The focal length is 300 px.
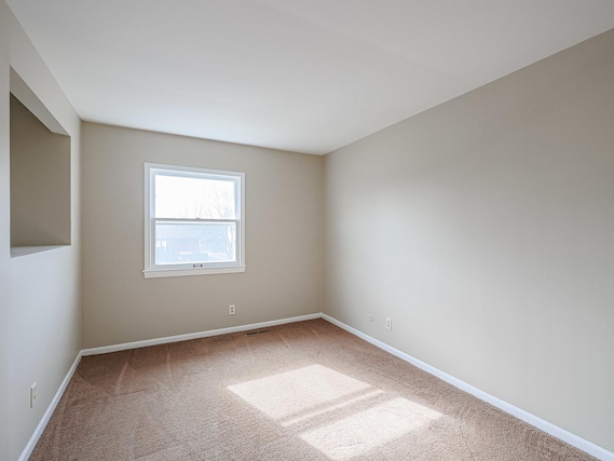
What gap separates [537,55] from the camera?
2.06 meters

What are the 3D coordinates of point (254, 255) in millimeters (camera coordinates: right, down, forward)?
(-757, 358, 4397)

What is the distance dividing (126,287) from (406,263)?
3279 millimetres

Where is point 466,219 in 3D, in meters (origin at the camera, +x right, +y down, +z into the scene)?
(1.43, -0.10, 2.65)

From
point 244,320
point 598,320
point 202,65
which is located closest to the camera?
point 598,320

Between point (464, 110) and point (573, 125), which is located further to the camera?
point (464, 110)

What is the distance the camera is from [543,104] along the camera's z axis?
2.11m

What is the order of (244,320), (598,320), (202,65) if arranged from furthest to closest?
(244,320) > (202,65) > (598,320)

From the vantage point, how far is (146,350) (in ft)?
11.9

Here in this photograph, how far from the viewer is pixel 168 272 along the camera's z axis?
3.87 m

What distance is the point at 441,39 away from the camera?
1915 millimetres

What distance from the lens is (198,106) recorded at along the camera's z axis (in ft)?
9.82

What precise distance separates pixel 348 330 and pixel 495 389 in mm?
2054

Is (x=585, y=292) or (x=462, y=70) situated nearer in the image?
(x=585, y=292)

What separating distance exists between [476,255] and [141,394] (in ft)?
10.3

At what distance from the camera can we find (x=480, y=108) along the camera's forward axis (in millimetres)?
2531

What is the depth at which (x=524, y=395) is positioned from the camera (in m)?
2.23

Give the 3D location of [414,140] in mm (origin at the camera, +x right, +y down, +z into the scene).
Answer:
(1158, -959, 3193)

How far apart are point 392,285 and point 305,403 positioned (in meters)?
1.60

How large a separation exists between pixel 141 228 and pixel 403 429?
346cm

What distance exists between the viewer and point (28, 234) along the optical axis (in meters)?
2.79

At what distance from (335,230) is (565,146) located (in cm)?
295

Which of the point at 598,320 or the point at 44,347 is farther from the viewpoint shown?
the point at 44,347
